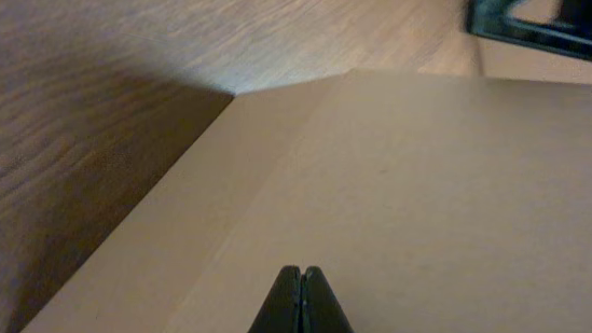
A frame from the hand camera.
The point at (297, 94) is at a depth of 20.4cm.
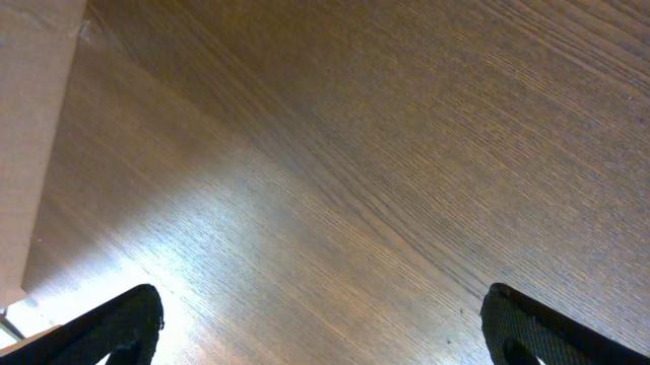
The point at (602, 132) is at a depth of 20.2cm.
